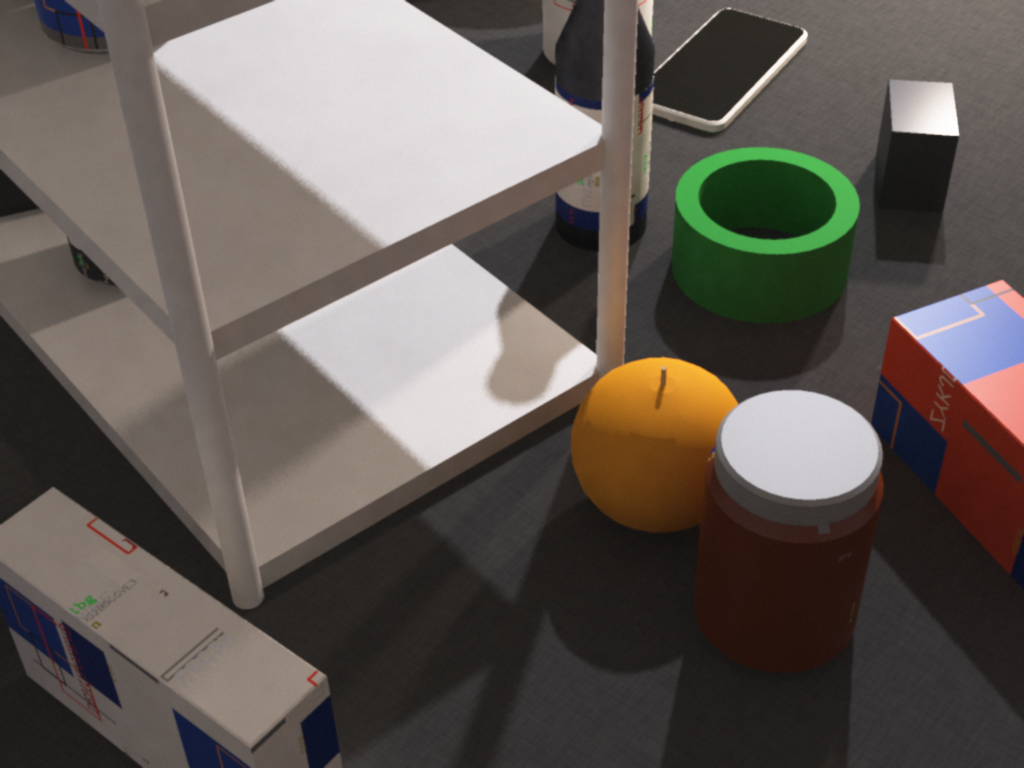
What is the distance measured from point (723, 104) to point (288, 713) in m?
0.576

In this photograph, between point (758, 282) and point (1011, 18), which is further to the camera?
point (1011, 18)

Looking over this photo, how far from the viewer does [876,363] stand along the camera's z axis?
81.1cm

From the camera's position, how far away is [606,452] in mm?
684

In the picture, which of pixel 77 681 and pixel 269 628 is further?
pixel 269 628

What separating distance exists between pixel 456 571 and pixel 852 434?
0.660 feet

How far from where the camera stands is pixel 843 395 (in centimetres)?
79.3

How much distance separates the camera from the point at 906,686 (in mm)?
657

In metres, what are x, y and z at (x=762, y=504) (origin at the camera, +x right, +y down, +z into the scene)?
(0.098, 0.047, 0.596)

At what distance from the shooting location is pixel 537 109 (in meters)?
0.713

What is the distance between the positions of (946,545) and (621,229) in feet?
0.703

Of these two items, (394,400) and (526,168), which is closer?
(526,168)

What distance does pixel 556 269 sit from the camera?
0.876 meters

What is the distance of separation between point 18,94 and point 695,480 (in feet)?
1.223

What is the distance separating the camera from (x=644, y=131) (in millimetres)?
845

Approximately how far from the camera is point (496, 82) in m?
0.731

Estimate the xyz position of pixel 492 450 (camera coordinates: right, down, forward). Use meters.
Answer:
(-0.010, 0.034, 0.764)
